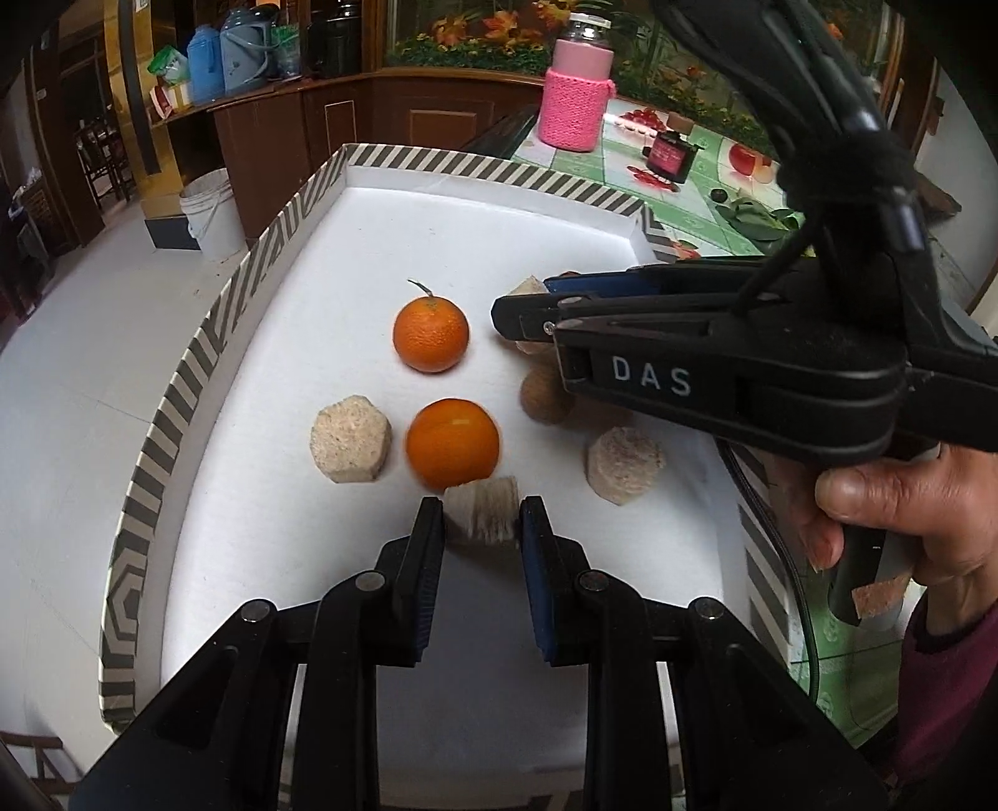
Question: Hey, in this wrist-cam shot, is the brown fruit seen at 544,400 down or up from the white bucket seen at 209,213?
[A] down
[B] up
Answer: A

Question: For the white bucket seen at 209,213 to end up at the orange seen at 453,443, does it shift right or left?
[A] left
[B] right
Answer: B

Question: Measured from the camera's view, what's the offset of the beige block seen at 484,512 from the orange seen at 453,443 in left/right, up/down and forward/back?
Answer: right by 1.0 centimetres, down by 1.9 centimetres, back by 1.0 centimetres

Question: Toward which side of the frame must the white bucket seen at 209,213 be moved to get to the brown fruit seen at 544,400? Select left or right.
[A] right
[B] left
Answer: A

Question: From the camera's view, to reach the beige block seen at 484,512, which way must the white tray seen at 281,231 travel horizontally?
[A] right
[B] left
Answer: A

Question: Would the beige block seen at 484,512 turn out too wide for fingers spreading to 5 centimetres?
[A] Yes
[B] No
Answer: B

